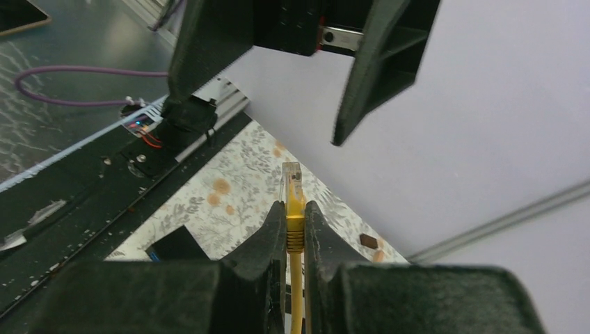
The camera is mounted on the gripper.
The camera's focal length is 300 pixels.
Hey, which is nearer the camera, point <380, 219> or point <371, 147>?
point <371, 147>
Not the pixel distance, the real one: how far is point <41, 275> from point <371, 147>?
approximately 71.3 cm
What's the z-distance of point <392, 259> from the camera?
approximately 87.8 cm
